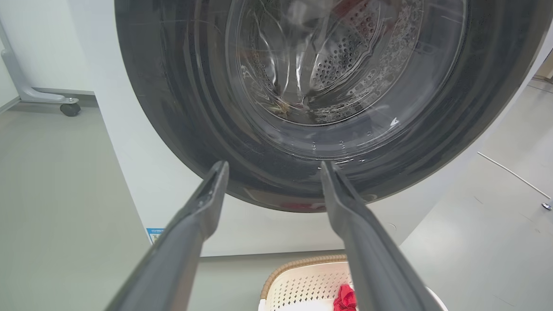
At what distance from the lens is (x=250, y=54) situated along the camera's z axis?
10.60 inches

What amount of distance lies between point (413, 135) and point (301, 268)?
305 millimetres

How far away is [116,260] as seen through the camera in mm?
491

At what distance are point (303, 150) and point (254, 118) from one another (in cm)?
9.2

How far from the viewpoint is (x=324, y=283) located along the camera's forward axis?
1.555ft

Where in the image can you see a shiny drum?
(348, 51)

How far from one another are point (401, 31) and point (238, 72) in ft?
0.700

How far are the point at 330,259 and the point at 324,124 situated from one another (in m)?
0.263

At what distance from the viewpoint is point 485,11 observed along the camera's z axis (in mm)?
256

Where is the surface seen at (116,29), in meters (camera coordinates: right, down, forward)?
(-0.140, -0.111, 0.198)

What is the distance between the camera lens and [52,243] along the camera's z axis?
0.490m

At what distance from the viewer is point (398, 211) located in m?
0.492

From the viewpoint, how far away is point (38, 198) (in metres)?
0.566

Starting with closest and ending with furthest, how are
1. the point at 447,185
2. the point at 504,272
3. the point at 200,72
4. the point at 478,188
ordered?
1. the point at 200,72
2. the point at 447,185
3. the point at 504,272
4. the point at 478,188

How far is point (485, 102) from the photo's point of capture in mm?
321

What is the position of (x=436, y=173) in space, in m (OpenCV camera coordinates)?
(0.294, 0.034, 0.422)

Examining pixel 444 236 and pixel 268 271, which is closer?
pixel 268 271

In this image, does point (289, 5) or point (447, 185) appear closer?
point (289, 5)
